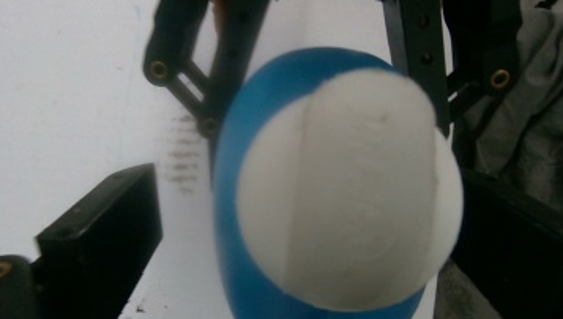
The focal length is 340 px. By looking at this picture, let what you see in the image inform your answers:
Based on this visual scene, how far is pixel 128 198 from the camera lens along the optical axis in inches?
3.73

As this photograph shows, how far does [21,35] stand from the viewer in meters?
0.332

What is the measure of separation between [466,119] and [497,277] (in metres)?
0.392

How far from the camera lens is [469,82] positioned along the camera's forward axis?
90 millimetres

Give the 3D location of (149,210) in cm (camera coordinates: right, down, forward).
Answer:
(-4.3, 1.7, 10.8)

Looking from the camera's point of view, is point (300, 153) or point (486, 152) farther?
point (486, 152)

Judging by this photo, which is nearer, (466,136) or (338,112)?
(338,112)

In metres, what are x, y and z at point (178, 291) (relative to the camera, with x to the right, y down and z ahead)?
(-0.094, 0.120, 0.303)

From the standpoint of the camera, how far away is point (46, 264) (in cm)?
7.3

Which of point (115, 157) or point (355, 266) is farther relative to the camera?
point (115, 157)

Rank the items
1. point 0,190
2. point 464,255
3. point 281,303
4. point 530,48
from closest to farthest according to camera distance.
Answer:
point 281,303 < point 464,255 < point 0,190 < point 530,48

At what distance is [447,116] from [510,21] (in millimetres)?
24

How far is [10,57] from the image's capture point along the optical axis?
0.330 m

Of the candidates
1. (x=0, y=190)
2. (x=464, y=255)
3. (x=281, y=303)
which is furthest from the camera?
(x=0, y=190)

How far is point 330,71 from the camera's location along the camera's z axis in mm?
64

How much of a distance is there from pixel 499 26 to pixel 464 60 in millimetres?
12

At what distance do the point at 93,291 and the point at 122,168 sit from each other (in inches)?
10.30

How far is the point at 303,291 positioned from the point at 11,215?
377mm

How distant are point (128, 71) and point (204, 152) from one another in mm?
109

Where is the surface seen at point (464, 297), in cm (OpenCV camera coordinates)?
(20.0, 15.2, 38.0)

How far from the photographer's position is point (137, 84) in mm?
324

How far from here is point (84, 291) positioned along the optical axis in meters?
0.076

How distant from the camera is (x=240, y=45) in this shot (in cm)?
8.3
